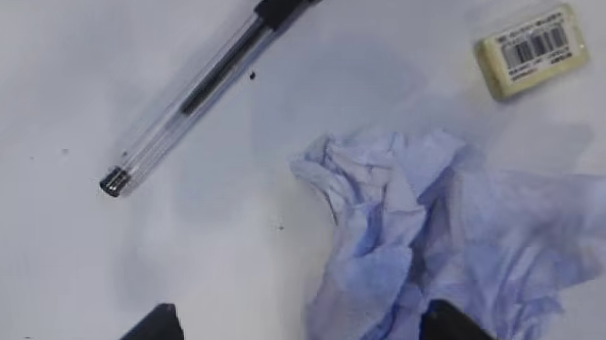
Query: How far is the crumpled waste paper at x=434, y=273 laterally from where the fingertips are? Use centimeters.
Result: right: 4.3
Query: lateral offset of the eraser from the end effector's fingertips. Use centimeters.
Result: right: 8.3
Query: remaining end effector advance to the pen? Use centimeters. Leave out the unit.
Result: 9.0
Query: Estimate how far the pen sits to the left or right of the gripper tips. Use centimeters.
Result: left: 3.6
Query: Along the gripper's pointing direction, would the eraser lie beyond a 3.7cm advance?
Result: yes
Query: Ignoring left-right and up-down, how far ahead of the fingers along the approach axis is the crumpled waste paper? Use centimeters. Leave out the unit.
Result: 3.4
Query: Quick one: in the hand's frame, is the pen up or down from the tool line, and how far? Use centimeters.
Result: up: 3.8
